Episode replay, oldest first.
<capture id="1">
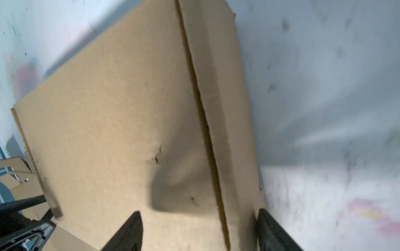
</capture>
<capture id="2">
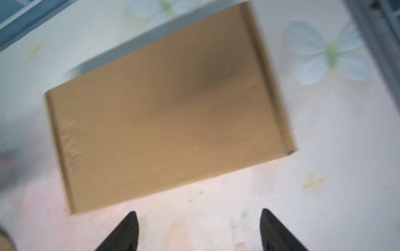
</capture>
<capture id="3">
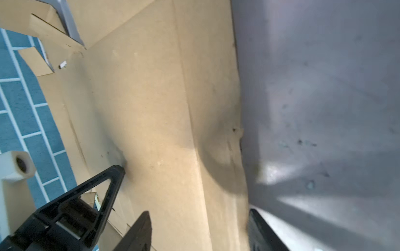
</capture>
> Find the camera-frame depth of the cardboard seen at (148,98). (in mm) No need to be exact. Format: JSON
{"value_mm": 134}
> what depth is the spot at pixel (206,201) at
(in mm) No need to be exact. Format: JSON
{"value_mm": 123}
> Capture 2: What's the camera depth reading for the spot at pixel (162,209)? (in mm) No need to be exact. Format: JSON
{"value_mm": 246}
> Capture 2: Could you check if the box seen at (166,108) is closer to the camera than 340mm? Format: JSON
{"value": true}
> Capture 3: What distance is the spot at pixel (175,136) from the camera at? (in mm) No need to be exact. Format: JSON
{"value_mm": 126}
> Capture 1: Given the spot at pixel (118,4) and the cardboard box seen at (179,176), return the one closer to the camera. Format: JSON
{"value": "cardboard box seen at (179,176)"}
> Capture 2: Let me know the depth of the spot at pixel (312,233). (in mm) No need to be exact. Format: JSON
{"value_mm": 213}
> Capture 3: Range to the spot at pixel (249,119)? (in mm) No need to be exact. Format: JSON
{"value_mm": 89}
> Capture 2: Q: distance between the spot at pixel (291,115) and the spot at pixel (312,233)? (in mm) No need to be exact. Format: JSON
{"value_mm": 142}
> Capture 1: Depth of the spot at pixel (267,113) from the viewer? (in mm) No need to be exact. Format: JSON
{"value_mm": 110}
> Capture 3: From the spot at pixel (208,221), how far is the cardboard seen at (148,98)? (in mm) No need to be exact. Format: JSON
{"value_mm": 103}
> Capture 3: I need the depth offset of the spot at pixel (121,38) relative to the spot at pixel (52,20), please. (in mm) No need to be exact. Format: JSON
{"value_mm": -81}
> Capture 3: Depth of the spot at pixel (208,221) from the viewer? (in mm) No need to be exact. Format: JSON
{"value_mm": 129}
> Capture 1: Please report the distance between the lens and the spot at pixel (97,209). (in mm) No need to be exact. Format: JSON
{"value_mm": 148}
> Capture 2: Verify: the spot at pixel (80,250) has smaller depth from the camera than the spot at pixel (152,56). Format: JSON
{"value": false}
